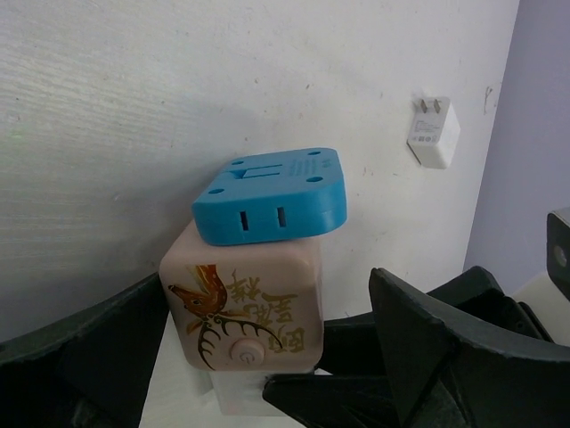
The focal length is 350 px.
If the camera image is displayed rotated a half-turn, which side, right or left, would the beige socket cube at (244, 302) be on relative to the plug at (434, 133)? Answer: right
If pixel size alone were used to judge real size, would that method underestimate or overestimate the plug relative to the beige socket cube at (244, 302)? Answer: underestimate
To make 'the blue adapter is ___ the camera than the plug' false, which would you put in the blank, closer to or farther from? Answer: farther from
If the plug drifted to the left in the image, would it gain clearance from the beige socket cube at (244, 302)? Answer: no
